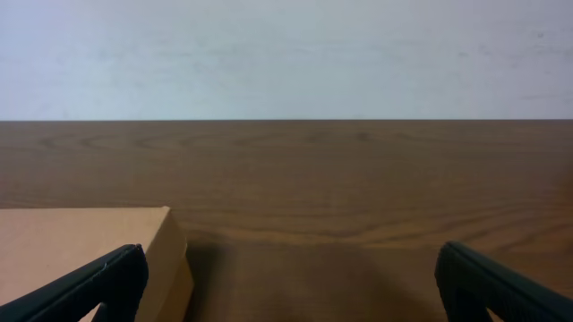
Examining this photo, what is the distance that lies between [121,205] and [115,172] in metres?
0.097

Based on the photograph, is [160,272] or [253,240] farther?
[253,240]

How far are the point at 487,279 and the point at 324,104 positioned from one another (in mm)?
549

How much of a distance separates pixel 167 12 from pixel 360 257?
528 millimetres

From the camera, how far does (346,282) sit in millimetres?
279

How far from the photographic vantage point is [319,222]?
13.84 inches

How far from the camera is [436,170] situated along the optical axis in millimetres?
439

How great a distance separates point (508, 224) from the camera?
1.102 ft

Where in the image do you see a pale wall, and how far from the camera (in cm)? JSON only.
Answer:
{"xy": [286, 54], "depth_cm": 55.6}

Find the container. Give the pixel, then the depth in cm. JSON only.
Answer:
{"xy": [81, 241], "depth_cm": 19.7}

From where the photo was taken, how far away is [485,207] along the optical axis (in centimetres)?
36.3

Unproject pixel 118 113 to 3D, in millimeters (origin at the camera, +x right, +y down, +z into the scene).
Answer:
(-366, -103, 641)

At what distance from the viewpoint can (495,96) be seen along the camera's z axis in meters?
0.570

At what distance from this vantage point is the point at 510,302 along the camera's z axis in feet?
0.215

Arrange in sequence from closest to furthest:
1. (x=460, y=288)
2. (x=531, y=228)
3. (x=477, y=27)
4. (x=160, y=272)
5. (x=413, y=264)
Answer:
(x=460, y=288)
(x=160, y=272)
(x=413, y=264)
(x=531, y=228)
(x=477, y=27)

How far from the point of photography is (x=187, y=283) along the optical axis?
25.4 centimetres

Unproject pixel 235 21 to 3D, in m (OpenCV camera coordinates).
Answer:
(-0.090, -0.255, 0.532)

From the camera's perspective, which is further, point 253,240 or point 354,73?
point 354,73

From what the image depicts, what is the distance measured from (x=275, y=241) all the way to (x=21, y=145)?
1.843 feet
